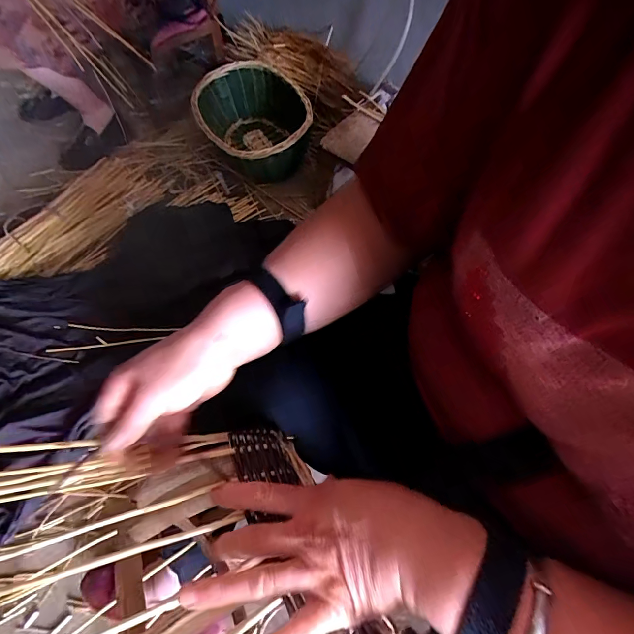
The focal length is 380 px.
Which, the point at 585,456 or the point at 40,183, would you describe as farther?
the point at 40,183

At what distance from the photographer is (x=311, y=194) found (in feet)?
3.896

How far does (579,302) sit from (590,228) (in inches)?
1.33

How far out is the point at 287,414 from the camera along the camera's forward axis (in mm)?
435

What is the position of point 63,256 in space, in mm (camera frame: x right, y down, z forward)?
(-697, -167, 1038)

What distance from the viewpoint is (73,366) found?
0.837 metres

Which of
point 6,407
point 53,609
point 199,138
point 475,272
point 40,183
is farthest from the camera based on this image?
point 199,138

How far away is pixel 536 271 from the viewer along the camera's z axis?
18.9 cm

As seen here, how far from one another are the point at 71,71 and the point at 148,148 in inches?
11.26

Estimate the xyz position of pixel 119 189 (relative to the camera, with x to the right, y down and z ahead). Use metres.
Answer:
(-0.597, -0.384, 1.140)

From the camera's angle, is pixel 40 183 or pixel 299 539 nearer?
pixel 299 539

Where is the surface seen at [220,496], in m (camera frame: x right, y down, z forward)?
(-0.075, 0.139, 0.292)

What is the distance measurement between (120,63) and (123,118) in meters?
0.188

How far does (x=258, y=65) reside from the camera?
1.269 m

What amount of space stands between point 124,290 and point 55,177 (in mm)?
538

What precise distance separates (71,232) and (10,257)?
156 millimetres

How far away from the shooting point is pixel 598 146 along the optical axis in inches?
6.42

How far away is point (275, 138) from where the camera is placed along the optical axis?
136.7 cm

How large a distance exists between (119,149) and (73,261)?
0.486 m

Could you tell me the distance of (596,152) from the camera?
6.46 inches

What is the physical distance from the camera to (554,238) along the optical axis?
18.2 cm

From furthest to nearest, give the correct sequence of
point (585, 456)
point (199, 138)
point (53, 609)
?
1. point (199, 138)
2. point (53, 609)
3. point (585, 456)

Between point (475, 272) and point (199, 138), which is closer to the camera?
point (475, 272)
